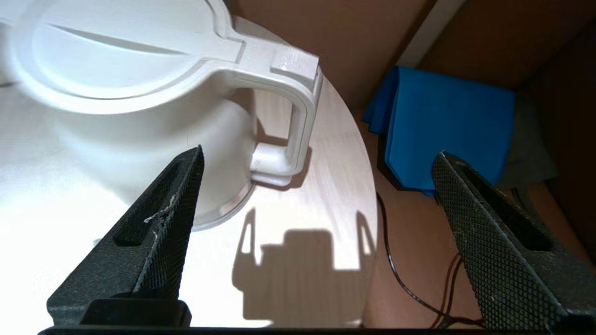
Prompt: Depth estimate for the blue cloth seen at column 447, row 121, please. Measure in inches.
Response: 24.2 in

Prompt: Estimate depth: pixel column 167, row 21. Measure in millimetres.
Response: 157 mm

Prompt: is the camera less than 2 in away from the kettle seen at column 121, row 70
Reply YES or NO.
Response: NO

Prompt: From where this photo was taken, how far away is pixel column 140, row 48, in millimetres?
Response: 150 mm

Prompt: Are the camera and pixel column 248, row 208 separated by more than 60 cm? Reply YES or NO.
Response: NO

